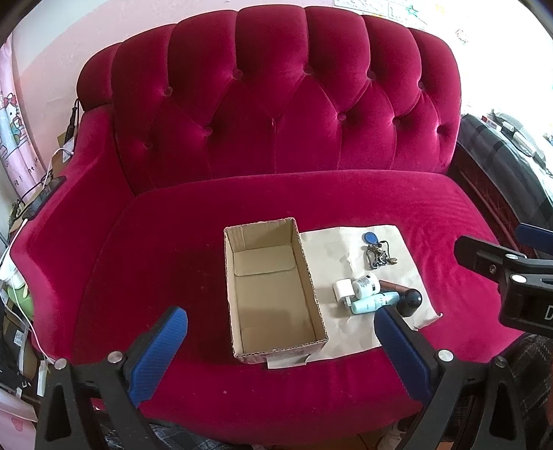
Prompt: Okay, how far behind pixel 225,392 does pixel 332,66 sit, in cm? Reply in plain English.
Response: Roughly 23.0 centimeters.

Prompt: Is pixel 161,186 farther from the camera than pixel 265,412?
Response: yep

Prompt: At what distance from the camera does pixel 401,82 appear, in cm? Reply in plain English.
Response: I'd say 49.1 centimeters.

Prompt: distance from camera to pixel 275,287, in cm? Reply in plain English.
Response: 36.7 centimeters or so.

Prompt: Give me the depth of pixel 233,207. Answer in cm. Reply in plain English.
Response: Estimated at 52.0 centimeters.

